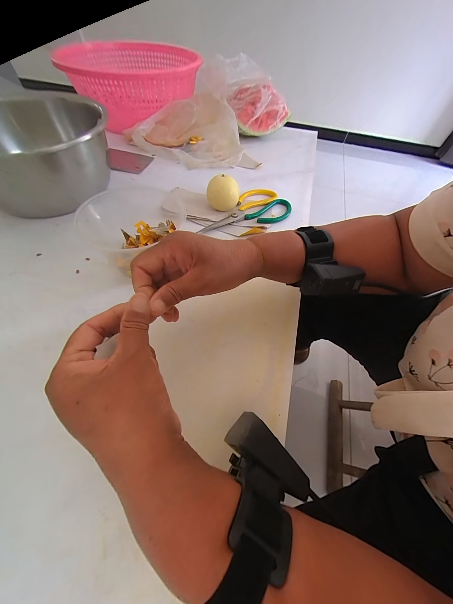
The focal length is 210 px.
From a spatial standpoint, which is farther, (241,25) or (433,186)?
(433,186)

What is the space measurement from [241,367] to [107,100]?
0.649m

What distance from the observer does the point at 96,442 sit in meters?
0.124

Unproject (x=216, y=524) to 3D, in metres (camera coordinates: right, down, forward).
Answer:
(-0.006, 0.120, 0.115)

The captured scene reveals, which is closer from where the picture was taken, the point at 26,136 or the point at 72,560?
the point at 72,560

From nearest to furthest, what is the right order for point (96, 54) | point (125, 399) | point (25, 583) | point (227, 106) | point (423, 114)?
point (125, 399) < point (25, 583) < point (227, 106) < point (96, 54) < point (423, 114)

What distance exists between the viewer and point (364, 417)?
25.13 inches

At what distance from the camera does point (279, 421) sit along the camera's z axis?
23.1 cm

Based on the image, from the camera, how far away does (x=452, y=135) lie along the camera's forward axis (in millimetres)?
1248

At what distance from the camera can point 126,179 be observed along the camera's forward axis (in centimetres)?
46.4

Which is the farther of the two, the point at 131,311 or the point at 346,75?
the point at 346,75

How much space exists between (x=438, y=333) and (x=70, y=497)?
375 mm

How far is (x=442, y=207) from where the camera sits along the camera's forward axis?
8.35 inches

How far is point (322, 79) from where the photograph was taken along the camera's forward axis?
83.8 centimetres

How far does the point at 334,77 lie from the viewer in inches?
34.22

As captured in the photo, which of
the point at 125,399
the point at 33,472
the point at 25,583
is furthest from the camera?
the point at 33,472

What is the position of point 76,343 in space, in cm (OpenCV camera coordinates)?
(-11.0, 3.1, 15.7)

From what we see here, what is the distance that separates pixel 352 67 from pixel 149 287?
133.5 cm

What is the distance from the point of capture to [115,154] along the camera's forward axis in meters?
0.508

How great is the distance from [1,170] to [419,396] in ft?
1.856

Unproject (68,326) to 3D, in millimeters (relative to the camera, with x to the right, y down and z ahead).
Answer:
(-207, 32, 282)

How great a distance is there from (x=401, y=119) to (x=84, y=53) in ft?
4.932

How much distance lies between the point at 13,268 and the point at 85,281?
11.2 cm
